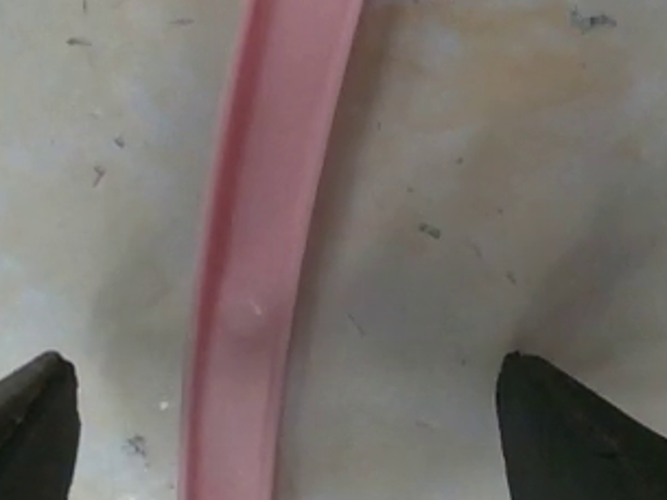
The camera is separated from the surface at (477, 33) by 131mm.
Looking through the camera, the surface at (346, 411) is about 158mm away.
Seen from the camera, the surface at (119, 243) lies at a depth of 149mm.
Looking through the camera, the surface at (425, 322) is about 150mm away.
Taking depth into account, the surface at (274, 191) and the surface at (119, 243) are 28mm apart.
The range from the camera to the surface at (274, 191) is 140mm.
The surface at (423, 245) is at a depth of 145mm.
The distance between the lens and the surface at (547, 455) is 121mm.
